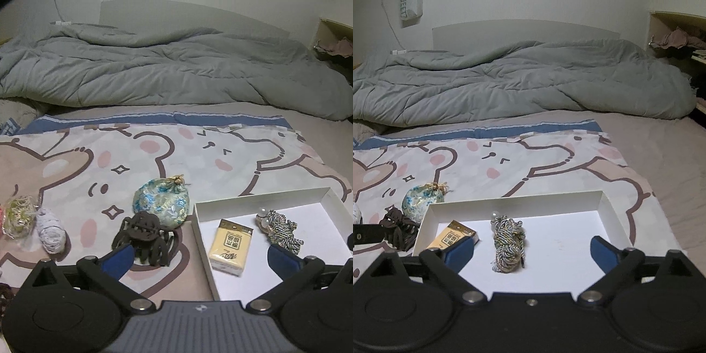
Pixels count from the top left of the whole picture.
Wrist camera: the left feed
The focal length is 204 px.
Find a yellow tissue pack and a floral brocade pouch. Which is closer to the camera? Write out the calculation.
Yellow tissue pack: pixel (229, 250), depth ≈ 28.0 cm
Floral brocade pouch: pixel (162, 203), depth ≈ 31.7 cm
Compare the depths: 28.0 < 31.7
Closer: yellow tissue pack
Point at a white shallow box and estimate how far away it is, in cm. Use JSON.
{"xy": [334, 202], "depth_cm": 38.0}
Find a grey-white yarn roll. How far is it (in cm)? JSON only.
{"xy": [50, 231], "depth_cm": 23.2}
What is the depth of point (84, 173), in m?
0.355
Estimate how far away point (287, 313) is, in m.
0.053
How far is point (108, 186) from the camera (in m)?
0.345
